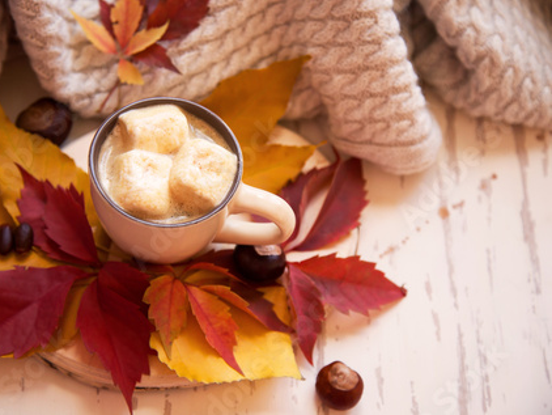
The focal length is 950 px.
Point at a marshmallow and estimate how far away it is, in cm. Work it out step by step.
Pixel: (202, 176)
Edge pixels: (186, 212), (216, 144)
Apparent span = sqrt((216 - 186)^2 + (212 - 144)^2) = 74 px
Actual span: about 3.8 cm
Depth = focal length * actual span / apparent span = 950 * 3.8 / 74 = 48.8 cm
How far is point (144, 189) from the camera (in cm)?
48.0
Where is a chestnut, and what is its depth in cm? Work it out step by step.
Pixel: (46, 119)
Edge pixels: (18, 114), (71, 125)
Apparent span = sqrt((71 - 18)^2 + (125 - 114)^2) = 54 px
Actual span: about 3.2 cm
Depth = focal length * actual span / apparent span = 950 * 3.2 / 54 = 56.3 cm
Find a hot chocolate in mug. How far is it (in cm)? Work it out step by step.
Pixel: (194, 228)
Edge pixels: (89, 176), (293, 228)
Apparent span = sqrt((293 - 89)^2 + (228 - 176)^2) = 211 px
Actual span: about 11.1 cm
Depth = focal length * actual span / apparent span = 950 * 11.1 / 211 = 50.0 cm
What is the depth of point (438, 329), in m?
0.57
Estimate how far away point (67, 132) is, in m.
0.59
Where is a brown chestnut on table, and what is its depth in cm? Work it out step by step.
Pixel: (339, 386)
Edge pixels: (322, 368), (356, 403)
Apparent span = sqrt((356 - 322)^2 + (403 - 368)^2) = 49 px
Actual span: about 2.7 cm
Depth = focal length * actual span / apparent span = 950 * 2.7 / 49 = 52.3 cm
